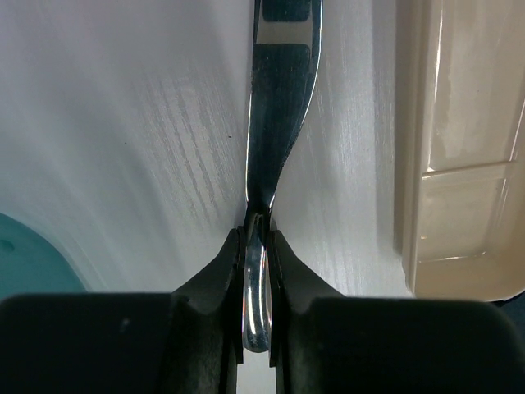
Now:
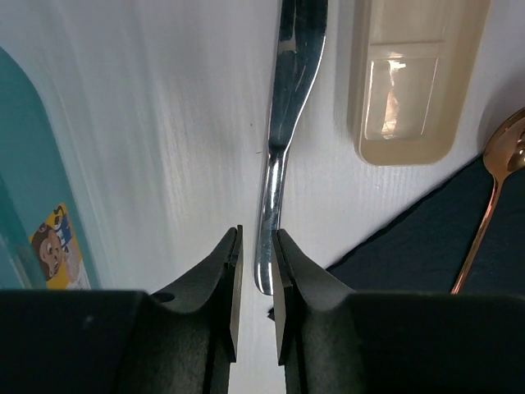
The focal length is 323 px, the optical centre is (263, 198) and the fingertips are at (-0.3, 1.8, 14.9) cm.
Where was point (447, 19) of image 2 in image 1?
[517, 139]
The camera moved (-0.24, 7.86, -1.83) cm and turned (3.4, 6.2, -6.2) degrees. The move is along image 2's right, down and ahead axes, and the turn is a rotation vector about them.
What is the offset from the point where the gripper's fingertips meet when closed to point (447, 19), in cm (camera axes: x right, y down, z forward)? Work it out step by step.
In image 1: (517, 139)
Lens distortion: small
With the camera's turn undone = (517, 139) rotated by (-3.4, -6.2, 6.2) degrees = (467, 186)
Shift in y = 186 − 19 = 167 px
Pixels from centre = 186 − 198 = -12 px
Depth = (focal length × move down − pixels from centre × move ahead) / shift = (323 × 7.86 − (-12) × (-1.83)) / 167 = (2538.78 − 21.96) / 167 = 2516.82 / 167 = 15.1 cm
Right of the camera ≈ 8.7 cm
Down from the camera ≈ -8.5 cm
Offset = (right, down, depth) − fingertips = (8.7, -8.5, 15.1) − (-0.3, 1.8, 14.9) = (9.0, -10.3, 0.2) cm
Is that point where the fingertips would close? no
